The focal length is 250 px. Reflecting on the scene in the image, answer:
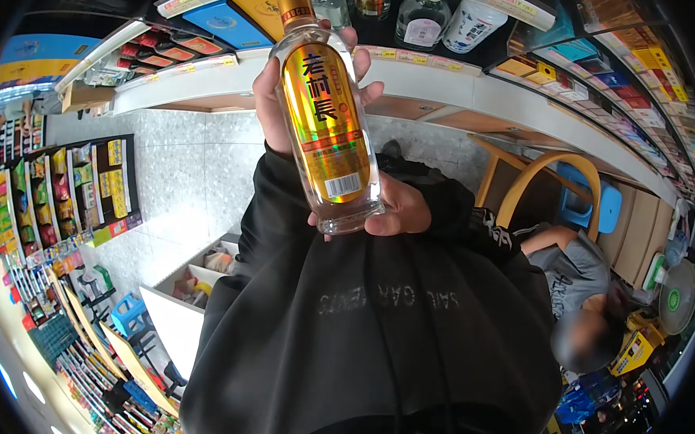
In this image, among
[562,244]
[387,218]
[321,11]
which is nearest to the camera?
[387,218]

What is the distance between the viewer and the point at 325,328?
0.621 ft

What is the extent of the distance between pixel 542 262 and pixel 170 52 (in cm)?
131.5

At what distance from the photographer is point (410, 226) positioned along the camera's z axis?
234mm

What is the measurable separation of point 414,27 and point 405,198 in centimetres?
33.0

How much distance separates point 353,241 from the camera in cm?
27.1

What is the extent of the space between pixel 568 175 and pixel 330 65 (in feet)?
5.52

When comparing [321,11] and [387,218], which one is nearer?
[387,218]

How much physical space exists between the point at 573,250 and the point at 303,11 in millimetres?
964

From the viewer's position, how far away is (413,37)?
36.3 cm

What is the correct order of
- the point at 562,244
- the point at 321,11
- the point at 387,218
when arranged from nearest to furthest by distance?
the point at 387,218
the point at 321,11
the point at 562,244

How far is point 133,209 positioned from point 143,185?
234 millimetres

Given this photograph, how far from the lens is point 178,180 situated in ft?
4.86

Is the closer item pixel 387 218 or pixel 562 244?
pixel 387 218

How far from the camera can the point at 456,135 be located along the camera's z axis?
122.7 centimetres

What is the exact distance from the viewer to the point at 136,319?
2.02 meters

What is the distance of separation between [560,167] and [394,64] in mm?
1499

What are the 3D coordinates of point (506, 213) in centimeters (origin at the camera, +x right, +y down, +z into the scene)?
(50.5, -1.0, 65.9)

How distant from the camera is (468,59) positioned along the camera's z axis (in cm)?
39.9

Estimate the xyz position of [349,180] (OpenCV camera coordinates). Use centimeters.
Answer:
(0.2, -3.1, 20.7)

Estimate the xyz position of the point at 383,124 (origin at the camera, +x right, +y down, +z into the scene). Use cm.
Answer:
(19.3, -49.7, 124.6)

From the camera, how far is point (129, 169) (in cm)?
139.5
